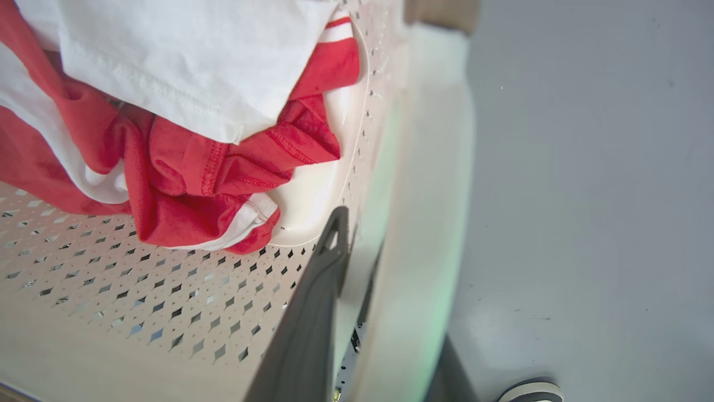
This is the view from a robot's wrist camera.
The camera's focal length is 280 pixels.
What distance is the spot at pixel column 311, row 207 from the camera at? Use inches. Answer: 9 in
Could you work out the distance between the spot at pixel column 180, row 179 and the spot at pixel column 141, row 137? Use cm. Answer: 3 cm
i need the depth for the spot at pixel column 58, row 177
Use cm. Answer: 17 cm
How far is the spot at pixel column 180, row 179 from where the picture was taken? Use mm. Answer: 169 mm
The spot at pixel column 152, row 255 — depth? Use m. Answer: 0.21 m
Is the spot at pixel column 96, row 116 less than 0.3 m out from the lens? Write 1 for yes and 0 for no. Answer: 1
